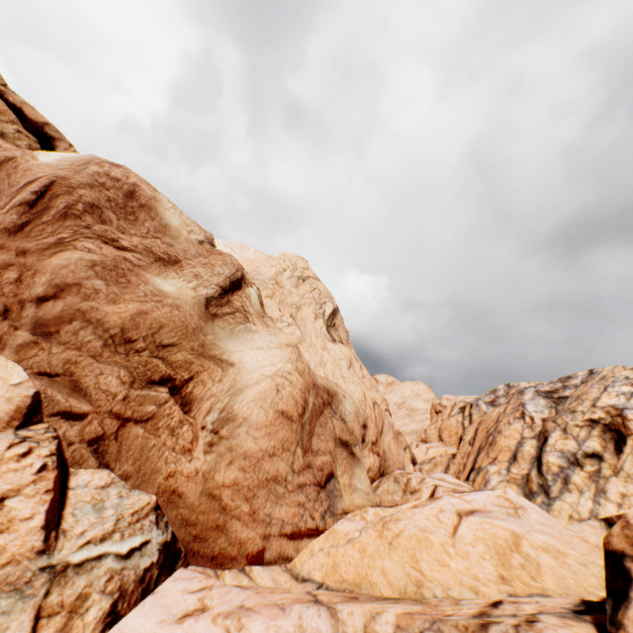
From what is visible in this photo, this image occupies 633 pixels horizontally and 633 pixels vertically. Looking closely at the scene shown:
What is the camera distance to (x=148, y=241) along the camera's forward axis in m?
11.9

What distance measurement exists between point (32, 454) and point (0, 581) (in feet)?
8.11

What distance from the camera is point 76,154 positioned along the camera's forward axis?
11.9m

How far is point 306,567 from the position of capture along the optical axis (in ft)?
31.2

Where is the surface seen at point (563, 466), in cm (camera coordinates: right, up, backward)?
(1375, -835, -1764)

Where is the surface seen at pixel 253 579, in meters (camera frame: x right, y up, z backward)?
(-1.78, -7.46, -8.99)

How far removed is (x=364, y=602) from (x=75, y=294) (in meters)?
11.1

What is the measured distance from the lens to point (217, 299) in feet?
38.7

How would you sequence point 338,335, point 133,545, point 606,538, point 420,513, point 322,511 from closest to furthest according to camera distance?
point 606,538 → point 133,545 → point 420,513 → point 322,511 → point 338,335

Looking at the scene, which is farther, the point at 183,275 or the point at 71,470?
the point at 183,275

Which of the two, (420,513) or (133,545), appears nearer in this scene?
(133,545)

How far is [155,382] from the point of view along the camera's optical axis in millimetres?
9328

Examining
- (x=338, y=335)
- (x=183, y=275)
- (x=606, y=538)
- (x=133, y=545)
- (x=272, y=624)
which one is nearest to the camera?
(x=606, y=538)

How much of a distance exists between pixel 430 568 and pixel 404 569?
0.68 meters

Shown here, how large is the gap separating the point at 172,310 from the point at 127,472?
4917 millimetres

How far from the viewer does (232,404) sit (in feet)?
32.7

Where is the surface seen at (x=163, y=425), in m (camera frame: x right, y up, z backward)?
(-4.35, -3.11, -9.02)

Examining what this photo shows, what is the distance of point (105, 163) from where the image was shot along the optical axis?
12117 millimetres

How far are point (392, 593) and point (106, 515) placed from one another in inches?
285

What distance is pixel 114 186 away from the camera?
11.9 metres

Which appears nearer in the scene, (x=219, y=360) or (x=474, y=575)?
(x=474, y=575)

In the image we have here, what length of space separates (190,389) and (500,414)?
26.4 meters

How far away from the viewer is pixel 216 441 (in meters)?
9.38
